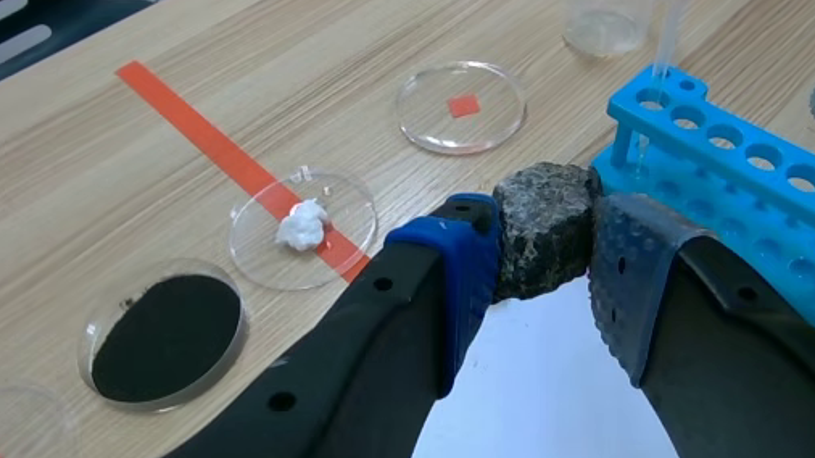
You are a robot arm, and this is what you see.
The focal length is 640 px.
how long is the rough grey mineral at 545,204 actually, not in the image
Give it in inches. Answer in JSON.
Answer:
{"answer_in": 1.2}
